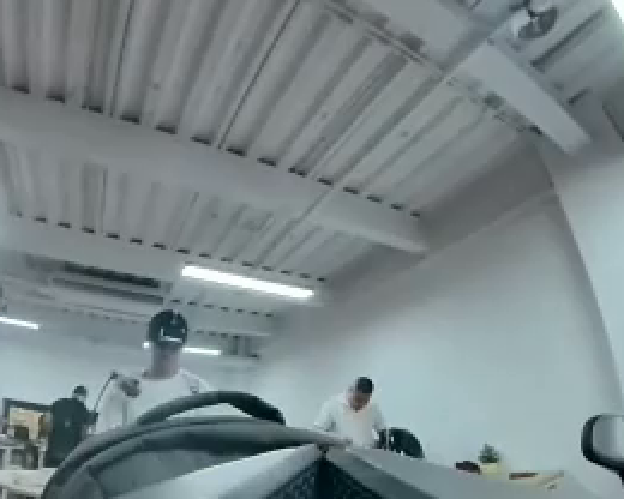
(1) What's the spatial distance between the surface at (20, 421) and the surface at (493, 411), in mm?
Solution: 5770 millimeters.
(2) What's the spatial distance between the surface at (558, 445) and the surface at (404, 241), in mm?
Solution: 2010 millimeters.
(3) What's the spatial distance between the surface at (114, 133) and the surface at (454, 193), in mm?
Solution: 2701 millimeters.
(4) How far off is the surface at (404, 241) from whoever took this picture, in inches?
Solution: 124.3 inches.
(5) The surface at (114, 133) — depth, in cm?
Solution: 211.1 centimeters.
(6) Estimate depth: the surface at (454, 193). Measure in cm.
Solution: 306.0 centimeters.
